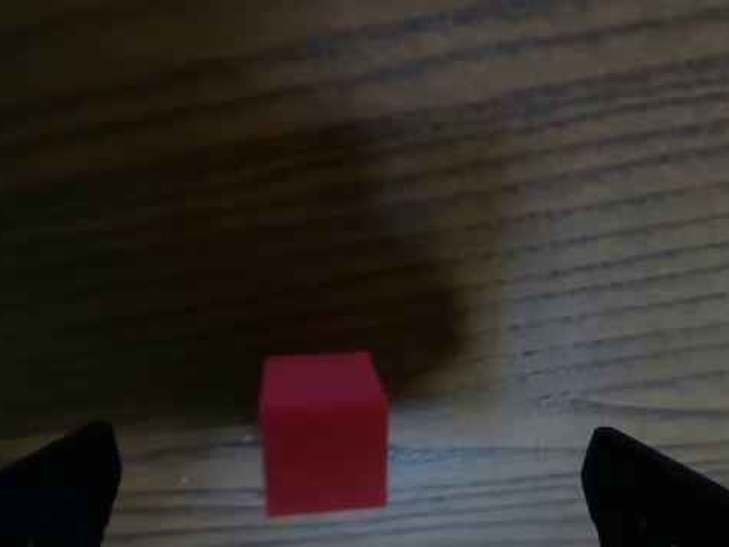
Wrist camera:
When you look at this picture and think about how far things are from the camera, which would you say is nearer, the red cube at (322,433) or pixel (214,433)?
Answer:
red cube at (322,433)
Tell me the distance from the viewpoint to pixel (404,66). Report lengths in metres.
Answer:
0.116
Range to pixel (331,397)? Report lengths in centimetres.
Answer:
10.3
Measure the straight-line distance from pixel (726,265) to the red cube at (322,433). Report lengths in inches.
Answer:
4.7
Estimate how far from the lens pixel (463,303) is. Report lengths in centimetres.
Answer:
12.9
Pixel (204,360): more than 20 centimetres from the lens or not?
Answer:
No
